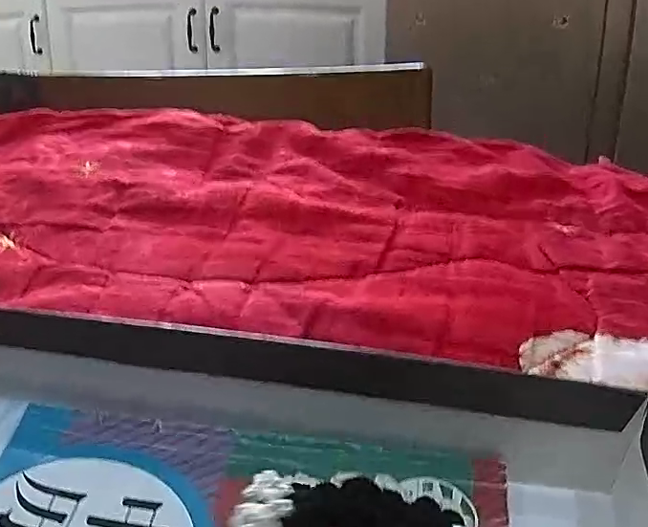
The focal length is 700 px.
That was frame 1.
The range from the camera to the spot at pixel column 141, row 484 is 197 millimetres.
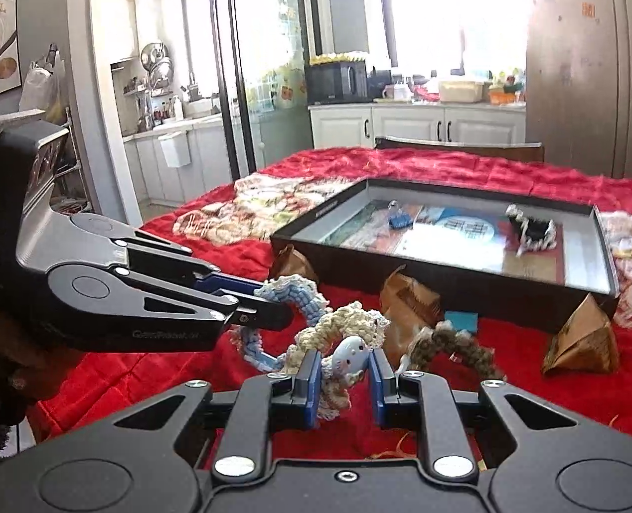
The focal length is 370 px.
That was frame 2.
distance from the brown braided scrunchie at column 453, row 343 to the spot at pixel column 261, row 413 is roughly 170 millimetres
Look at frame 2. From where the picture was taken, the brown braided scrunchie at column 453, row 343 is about 213 millimetres away.
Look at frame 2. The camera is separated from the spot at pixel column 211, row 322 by 168 millimetres.
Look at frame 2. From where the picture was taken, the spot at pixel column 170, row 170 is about 3209 millimetres away.
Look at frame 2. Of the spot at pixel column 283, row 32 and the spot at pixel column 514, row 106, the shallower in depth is the spot at pixel column 514, row 106.
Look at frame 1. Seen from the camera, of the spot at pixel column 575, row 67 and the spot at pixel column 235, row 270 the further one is the spot at pixel column 575, row 67.
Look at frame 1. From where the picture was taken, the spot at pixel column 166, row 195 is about 389 millimetres away.
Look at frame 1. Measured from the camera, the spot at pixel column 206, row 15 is 1661 millimetres away.
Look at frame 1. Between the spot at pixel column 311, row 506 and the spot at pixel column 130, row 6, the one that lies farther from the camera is the spot at pixel column 130, row 6.
